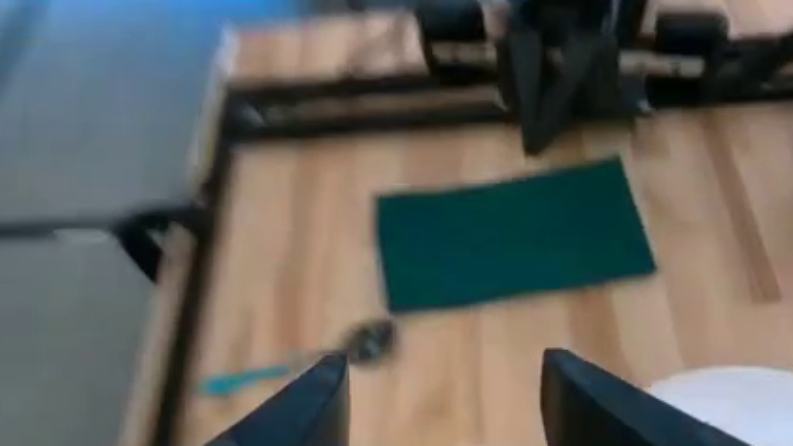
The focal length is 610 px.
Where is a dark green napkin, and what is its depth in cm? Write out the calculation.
Location: (537, 235)
Endpoints: (382, 258), (637, 216)
Apparent size = √((637 − 382)² + (258 − 216)²) = 258 px
Actual size ≈ 22.5 cm
Distance from the camera = focal length × actual size ÷ apparent size = 610 × 22.5 ÷ 258 = 53.2 cm
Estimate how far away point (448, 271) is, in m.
0.533
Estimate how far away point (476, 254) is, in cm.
53.7
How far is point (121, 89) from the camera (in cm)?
211.8
